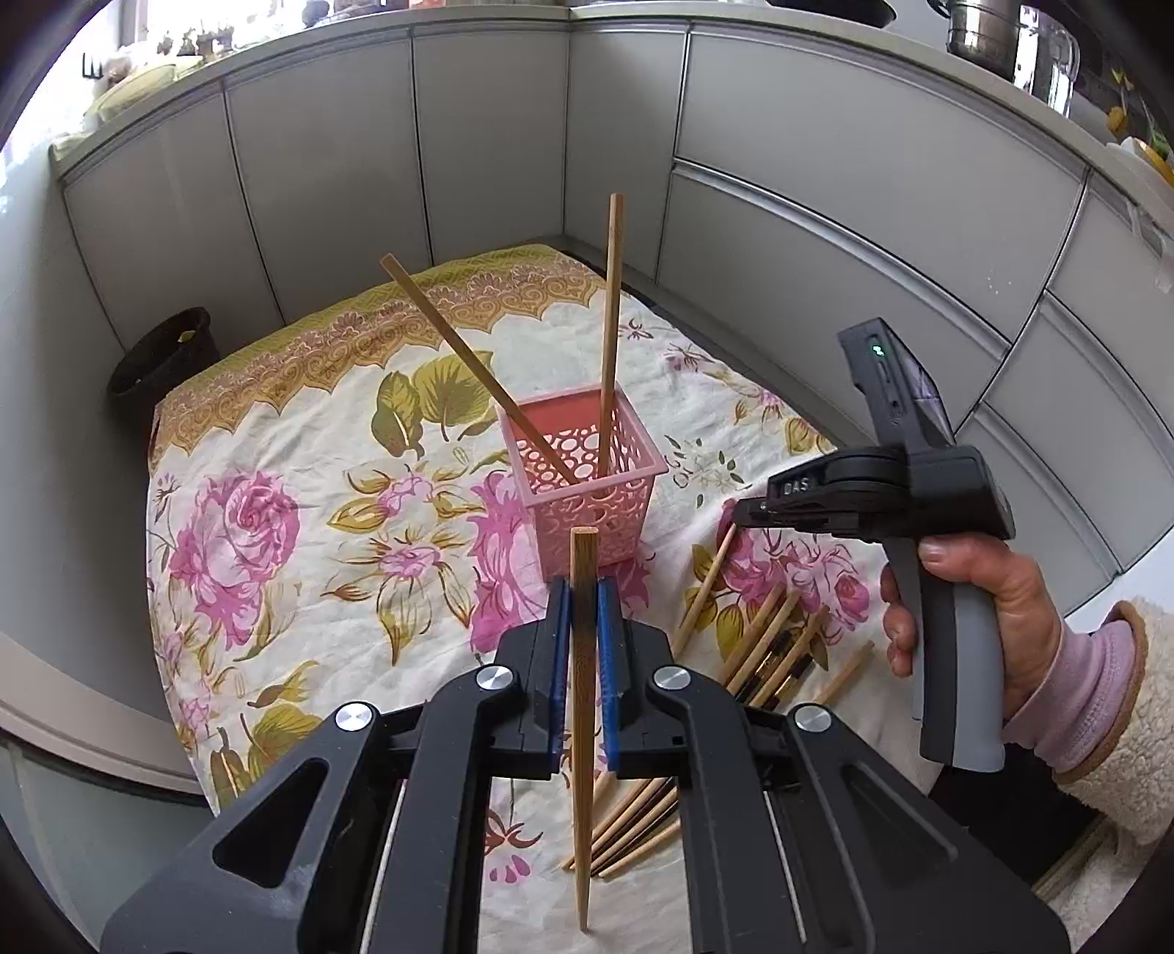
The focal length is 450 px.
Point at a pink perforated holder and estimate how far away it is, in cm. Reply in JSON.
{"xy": [613, 505], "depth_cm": 25.5}
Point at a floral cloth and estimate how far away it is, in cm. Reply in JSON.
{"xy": [340, 541], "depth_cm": 30.7}
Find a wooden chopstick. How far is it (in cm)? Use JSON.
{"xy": [389, 263], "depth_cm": 20.0}
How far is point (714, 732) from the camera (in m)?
0.063
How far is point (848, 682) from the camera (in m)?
0.256
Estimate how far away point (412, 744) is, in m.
0.065
